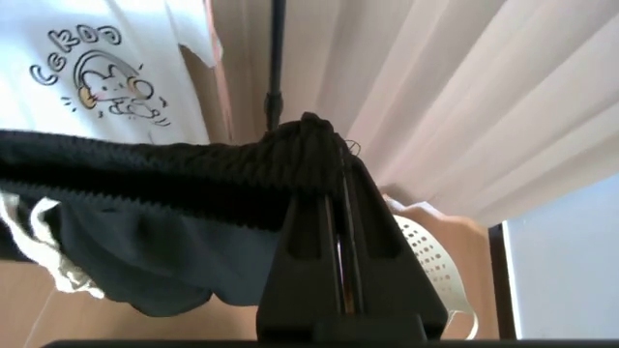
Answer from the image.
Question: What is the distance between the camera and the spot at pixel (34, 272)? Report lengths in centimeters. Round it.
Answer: Approximately 112 cm.

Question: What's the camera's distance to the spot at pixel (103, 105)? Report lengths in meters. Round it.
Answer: Approximately 0.67 m.

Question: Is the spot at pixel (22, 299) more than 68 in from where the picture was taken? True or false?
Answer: False.

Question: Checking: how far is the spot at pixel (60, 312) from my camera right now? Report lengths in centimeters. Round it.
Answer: Approximately 108 cm.

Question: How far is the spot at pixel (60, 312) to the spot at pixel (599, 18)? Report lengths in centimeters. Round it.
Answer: Approximately 164 cm.

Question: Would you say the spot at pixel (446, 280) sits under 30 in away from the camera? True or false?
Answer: False.

